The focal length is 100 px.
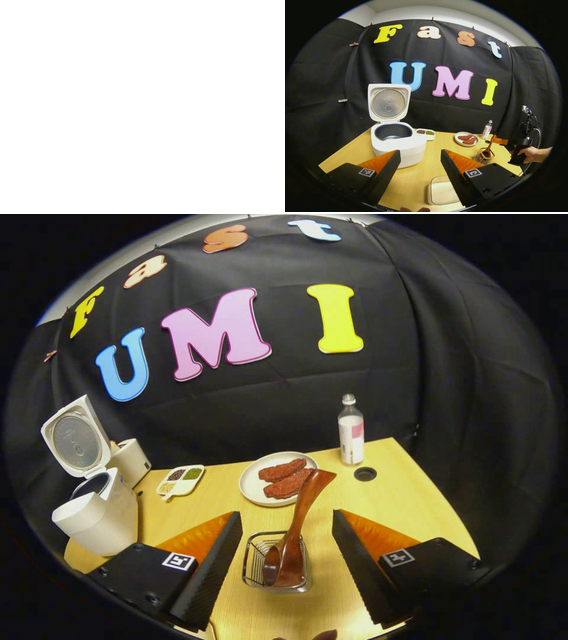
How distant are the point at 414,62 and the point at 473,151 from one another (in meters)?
0.91

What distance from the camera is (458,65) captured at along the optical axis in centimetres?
73.4

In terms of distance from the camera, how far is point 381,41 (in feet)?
2.13

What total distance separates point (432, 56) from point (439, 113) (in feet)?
1.90

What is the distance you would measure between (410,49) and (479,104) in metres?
0.86

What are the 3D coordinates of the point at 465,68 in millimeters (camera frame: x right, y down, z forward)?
(359, -385, 735)

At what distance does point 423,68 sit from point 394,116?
51.3 centimetres

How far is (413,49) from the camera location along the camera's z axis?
2.287ft

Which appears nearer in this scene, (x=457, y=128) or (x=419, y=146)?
(x=419, y=146)

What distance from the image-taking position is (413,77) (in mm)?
764

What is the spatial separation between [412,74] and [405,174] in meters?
0.79

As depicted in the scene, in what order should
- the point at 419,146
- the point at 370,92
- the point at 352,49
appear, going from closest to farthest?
1. the point at 419,146
2. the point at 370,92
3. the point at 352,49

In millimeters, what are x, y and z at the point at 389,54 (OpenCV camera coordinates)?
(-330, -547, 700)

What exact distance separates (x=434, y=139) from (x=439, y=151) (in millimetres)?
151

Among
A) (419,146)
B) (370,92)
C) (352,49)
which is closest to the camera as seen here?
(419,146)

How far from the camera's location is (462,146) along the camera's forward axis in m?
0.59

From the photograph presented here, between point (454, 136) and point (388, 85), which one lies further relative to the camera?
point (454, 136)

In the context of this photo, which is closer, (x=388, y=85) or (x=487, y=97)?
(x=388, y=85)

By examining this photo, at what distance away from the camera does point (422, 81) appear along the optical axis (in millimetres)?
771

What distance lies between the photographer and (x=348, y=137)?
2.463 ft

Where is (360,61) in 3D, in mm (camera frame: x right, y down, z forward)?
(-664, -525, 682)

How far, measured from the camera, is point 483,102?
79.9cm

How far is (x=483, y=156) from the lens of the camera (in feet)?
1.18
